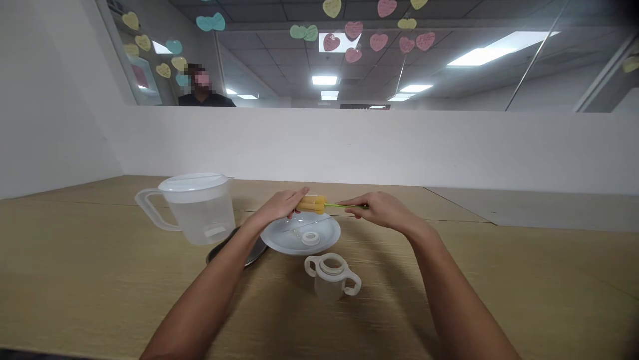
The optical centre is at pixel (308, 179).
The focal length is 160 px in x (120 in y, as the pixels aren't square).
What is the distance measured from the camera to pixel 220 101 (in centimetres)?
142.1

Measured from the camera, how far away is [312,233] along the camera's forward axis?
423 millimetres

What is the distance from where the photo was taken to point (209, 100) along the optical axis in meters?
1.37

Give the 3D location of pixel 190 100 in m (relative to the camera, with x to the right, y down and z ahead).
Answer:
(-1.018, -0.902, 1.375)

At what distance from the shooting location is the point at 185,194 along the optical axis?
13.89 inches

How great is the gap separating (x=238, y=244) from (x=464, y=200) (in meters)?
0.99

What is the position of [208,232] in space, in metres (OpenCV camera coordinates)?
(-0.280, 0.196, 0.443)

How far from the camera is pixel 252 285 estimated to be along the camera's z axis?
0.30m

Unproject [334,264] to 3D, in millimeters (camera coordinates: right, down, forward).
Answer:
(41, 181, 258)

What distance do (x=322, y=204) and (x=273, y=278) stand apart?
221 millimetres

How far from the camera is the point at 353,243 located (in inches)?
16.63

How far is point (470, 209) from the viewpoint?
2.256 ft

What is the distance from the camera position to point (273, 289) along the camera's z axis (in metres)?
0.30

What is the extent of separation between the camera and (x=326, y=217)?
17.73 inches
